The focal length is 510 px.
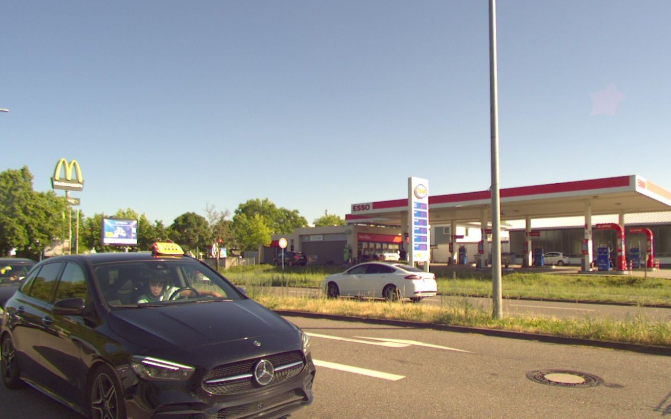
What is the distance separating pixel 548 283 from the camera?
29.4 metres

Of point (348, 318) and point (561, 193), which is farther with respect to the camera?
point (561, 193)

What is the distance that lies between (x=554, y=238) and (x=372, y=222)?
20.9m

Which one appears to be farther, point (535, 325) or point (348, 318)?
point (348, 318)

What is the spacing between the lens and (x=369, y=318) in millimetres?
10819

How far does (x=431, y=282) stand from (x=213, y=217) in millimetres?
33245

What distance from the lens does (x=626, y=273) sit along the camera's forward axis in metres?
32.9

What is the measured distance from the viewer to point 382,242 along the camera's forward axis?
5863 centimetres

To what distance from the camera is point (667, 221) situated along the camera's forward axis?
48394mm

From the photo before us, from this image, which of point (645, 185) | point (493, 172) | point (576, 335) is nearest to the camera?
point (576, 335)

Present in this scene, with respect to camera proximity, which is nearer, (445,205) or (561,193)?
(561,193)

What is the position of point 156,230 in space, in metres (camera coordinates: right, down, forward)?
(-23.89, 2.90, 69.49)

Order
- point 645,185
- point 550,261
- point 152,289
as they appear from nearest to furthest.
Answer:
point 152,289
point 645,185
point 550,261

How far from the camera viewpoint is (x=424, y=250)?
31.8 m

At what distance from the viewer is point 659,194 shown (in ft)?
114

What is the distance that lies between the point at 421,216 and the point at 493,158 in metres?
22.1

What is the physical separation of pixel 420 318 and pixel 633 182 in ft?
85.5

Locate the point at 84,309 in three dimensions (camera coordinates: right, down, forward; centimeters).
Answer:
(-215, 84, 443)

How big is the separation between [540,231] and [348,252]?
879 inches

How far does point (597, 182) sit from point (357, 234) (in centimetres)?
2755

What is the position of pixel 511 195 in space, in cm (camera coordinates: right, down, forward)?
(1241, -97, 3555)

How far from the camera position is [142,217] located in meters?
72.2

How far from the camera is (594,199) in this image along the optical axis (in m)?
33.8
